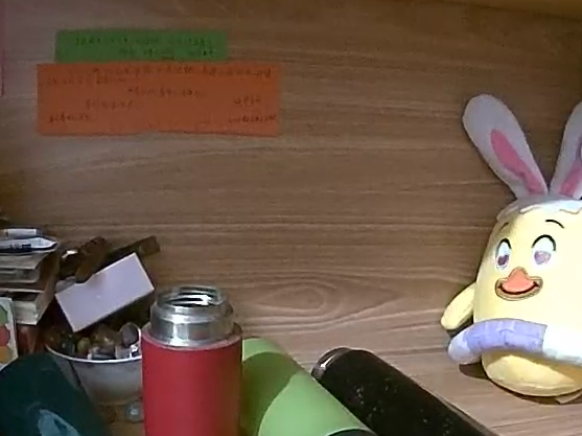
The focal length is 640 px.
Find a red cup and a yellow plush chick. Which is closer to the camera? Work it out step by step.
Red cup: at (189, 409), depth ~ 38.1 cm
Yellow plush chick: at (549, 307), depth ~ 49.2 cm
Comparison: 38.1 < 49.2
Answer: red cup
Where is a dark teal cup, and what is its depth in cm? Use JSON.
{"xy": [45, 421], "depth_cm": 38.5}
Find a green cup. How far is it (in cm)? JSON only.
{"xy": [311, 430], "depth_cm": 37.3}
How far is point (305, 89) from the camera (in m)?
0.551
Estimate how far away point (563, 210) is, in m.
0.512
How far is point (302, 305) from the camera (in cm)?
61.8
